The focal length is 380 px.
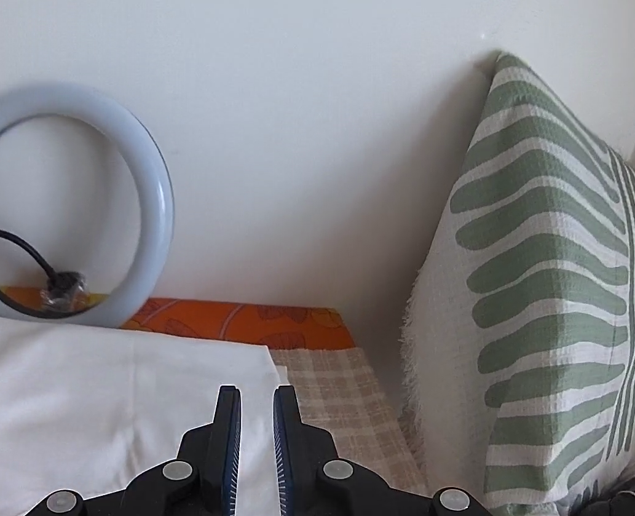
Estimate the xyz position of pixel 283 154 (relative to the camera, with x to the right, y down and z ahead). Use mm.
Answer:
(-32, -106, 372)

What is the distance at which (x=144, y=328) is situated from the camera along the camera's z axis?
0.364 m

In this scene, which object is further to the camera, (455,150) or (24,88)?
(455,150)

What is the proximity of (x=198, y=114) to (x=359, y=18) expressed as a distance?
18.3 cm

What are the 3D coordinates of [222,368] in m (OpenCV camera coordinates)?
(-0.071, 0.083, 0.270)

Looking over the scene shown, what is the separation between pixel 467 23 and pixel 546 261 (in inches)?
10.57

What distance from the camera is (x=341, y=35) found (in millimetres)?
320

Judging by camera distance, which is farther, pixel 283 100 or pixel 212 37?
pixel 283 100

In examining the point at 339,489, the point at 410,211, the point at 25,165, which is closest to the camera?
the point at 339,489

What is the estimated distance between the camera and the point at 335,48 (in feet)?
1.070

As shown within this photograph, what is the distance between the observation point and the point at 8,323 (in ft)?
0.676

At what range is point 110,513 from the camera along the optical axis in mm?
56

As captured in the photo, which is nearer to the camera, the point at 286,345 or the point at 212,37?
the point at 212,37

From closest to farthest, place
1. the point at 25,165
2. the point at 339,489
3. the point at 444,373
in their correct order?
the point at 339,489 → the point at 25,165 → the point at 444,373

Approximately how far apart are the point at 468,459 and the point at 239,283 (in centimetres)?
33.7

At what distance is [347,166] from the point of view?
0.403 m

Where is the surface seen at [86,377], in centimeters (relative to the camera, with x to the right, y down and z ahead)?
(-15.1, 7.8, 20.6)

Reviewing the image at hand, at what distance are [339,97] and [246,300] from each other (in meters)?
0.265

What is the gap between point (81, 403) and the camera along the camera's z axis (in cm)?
19.0

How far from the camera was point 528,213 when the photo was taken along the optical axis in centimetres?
34.5

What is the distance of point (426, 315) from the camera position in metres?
0.417

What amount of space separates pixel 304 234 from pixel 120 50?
10.96 inches

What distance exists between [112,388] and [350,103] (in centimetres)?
33.4
